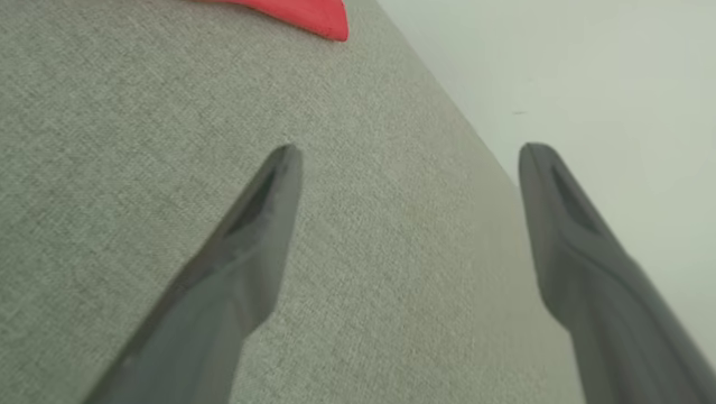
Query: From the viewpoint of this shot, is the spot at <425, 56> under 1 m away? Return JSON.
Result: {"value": true}
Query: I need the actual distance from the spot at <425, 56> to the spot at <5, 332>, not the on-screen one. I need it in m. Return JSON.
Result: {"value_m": 0.528}
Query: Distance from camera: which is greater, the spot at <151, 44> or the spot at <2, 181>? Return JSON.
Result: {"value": "spot at <151, 44>"}
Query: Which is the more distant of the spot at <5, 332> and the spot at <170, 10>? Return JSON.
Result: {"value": "spot at <170, 10>"}
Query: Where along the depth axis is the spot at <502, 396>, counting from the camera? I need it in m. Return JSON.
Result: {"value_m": 0.312}
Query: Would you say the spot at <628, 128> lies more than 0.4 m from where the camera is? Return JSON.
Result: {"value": true}
